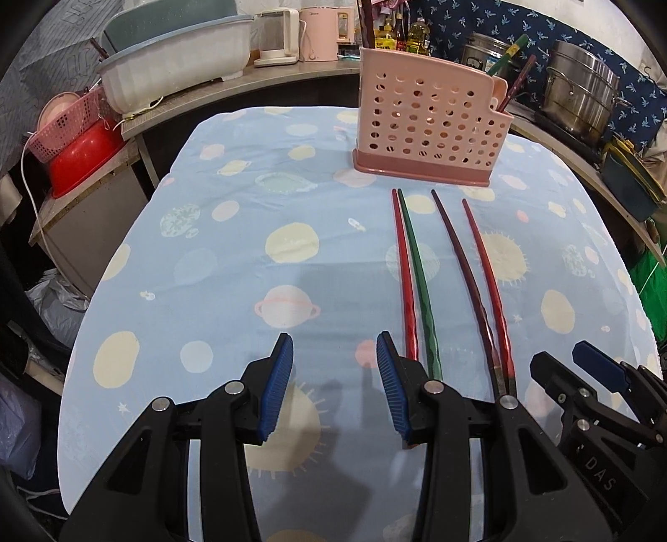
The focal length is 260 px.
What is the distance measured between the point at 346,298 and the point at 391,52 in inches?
8.92

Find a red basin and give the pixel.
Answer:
(82, 163)

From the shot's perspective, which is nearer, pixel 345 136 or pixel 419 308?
pixel 419 308

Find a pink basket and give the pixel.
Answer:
(65, 121)

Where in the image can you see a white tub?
[174,66]

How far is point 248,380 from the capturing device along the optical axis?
0.083 m

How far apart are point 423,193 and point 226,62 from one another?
23.31 inches

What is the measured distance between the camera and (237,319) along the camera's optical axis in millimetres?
172

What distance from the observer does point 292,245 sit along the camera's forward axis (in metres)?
0.215

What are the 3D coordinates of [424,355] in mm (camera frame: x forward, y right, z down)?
(158, 60, 56)

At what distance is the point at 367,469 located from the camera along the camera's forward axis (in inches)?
4.51

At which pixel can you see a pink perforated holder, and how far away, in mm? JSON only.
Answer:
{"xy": [430, 129], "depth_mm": 233}

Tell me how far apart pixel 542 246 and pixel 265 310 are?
0.293 m

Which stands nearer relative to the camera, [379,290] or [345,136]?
[379,290]

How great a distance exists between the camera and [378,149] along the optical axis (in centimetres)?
26.4

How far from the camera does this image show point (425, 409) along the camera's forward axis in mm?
70

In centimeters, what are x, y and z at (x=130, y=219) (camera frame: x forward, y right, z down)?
(47.7, -49.4, -12.6)

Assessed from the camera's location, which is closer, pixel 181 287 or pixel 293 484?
pixel 293 484

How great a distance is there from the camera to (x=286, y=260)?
8.09 inches

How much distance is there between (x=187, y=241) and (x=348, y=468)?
23.0 cm

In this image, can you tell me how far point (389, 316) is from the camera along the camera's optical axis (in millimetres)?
177
